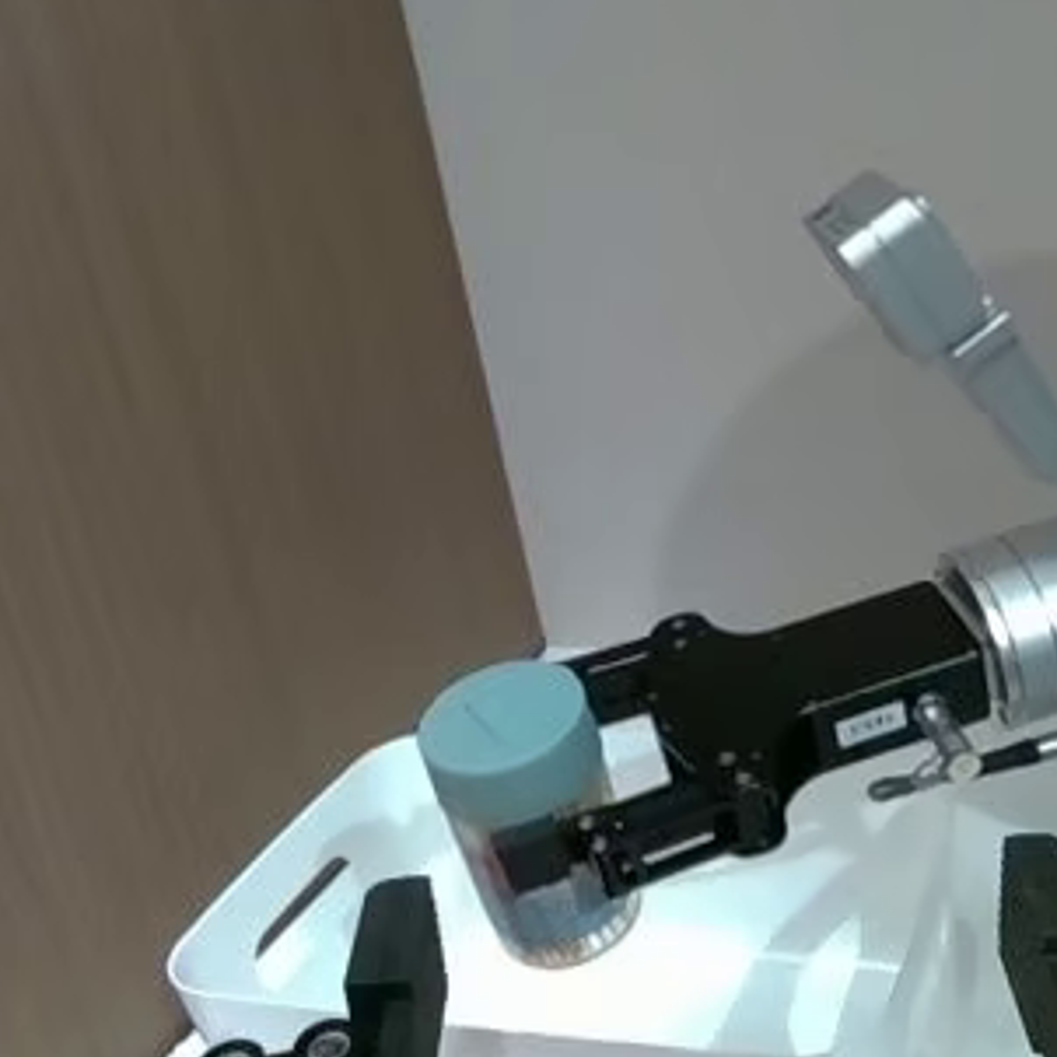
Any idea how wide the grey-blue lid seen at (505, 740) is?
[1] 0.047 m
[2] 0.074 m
[1]
